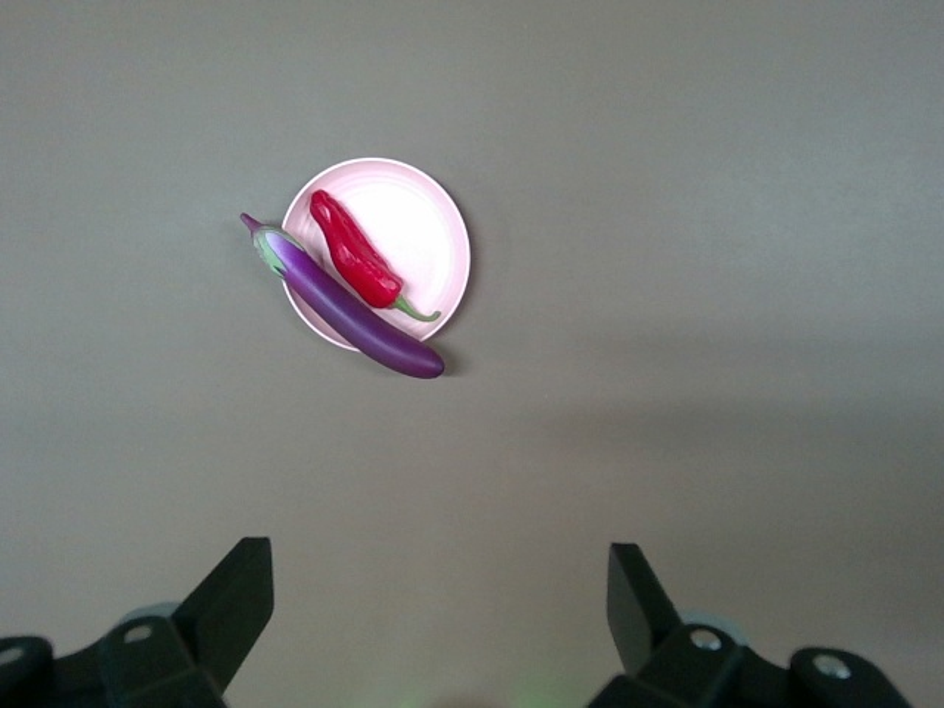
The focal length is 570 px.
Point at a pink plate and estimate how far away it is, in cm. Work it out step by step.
Pixel: (401, 207)
Edge pixels: (320, 174), (462, 295)
Apparent span = sqrt((462 - 320)^2 + (295 - 174)^2) = 187 px
True span: about 18.8 cm
Distance = focal length * true span / apparent span = 570 * 18.8 / 187 = 57.3 cm
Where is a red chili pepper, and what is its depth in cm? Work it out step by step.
Pixel: (362, 266)
Edge pixels: (309, 204), (410, 316)
Apparent span = sqrt((410 - 309)^2 + (316 - 204)^2) = 151 px
True span: about 15.1 cm
Distance = focal length * true span / apparent span = 570 * 15.1 / 151 = 57.0 cm
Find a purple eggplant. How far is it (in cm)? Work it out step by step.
Pixel: (388, 345)
Edge pixels: (251, 234), (432, 378)
Apparent span = sqrt((432 - 251)^2 + (378 - 234)^2) = 231 px
True span: about 22.5 cm
Distance = focal length * true span / apparent span = 570 * 22.5 / 231 = 55.5 cm
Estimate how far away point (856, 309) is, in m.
0.603
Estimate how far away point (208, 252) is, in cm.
61.4
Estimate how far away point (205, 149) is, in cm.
59.6
